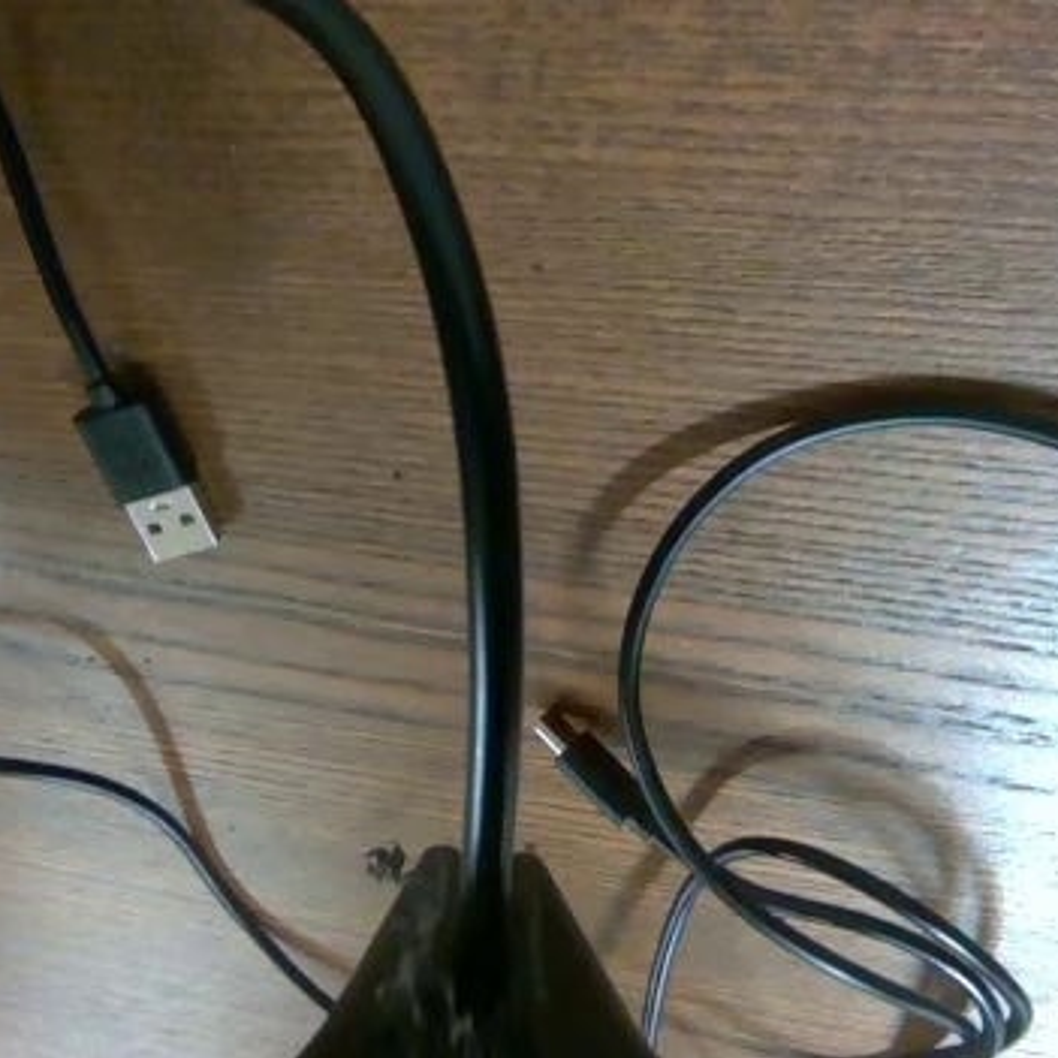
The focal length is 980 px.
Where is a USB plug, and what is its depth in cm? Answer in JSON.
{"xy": [143, 453], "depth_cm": 16.0}
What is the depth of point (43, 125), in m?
0.142
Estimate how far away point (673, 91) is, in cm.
12.1
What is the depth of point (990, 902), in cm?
17.8
